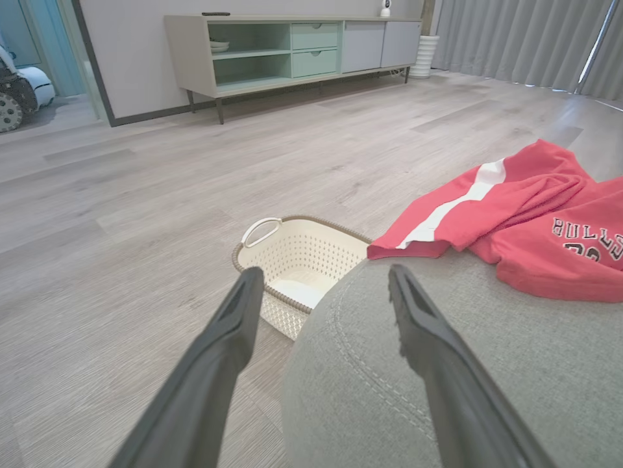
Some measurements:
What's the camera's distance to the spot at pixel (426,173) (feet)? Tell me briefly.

The camera is separated from the spot at pixel (426,173) by 4.3 feet.

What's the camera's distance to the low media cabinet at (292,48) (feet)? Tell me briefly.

The camera is separated from the low media cabinet at (292,48) by 6.3 feet.

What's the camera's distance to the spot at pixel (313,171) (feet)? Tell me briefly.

The camera is separated from the spot at pixel (313,171) by 4.3 feet.

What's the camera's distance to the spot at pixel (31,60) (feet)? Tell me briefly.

The camera is separated from the spot at pixel (31,60) by 7.1 feet.

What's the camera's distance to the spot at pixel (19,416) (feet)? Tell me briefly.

The camera is separated from the spot at pixel (19,416) by 1.7 feet.

